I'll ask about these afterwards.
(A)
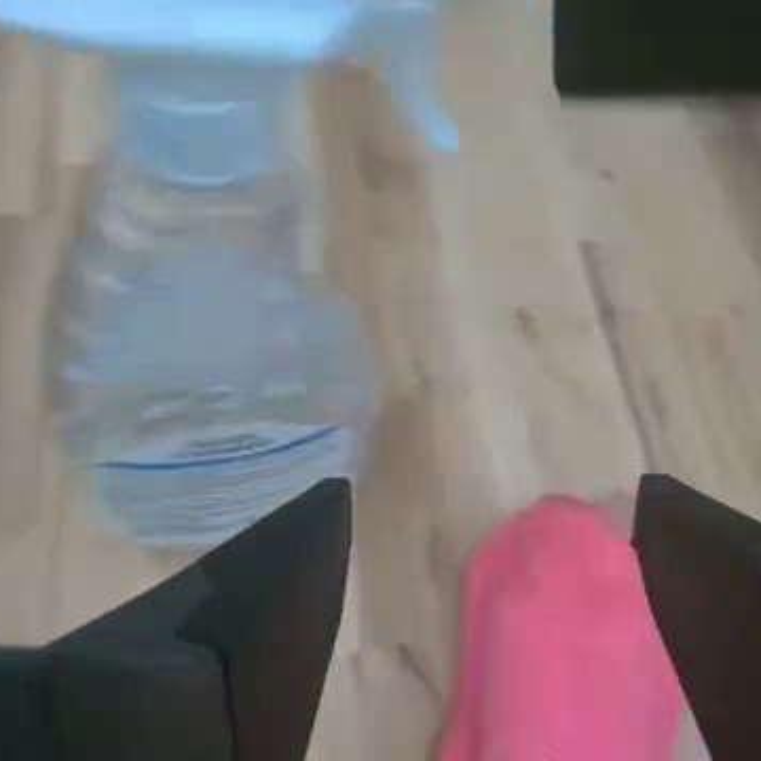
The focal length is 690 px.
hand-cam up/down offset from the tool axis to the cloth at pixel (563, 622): Down 13.6 cm.
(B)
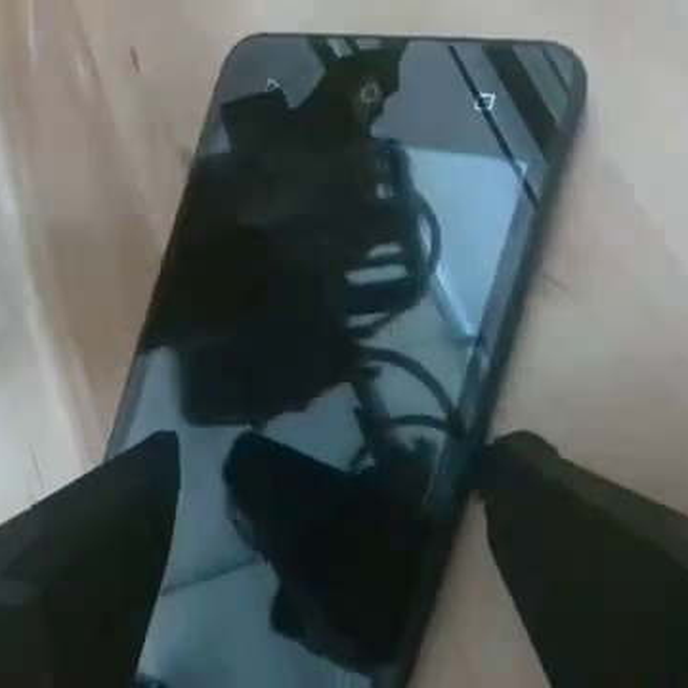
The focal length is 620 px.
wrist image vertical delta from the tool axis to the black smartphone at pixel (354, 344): Up 1.9 cm.
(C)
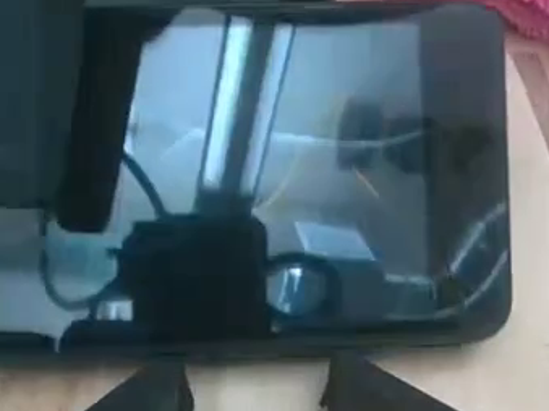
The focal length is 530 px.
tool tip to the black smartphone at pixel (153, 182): 4.4 cm.
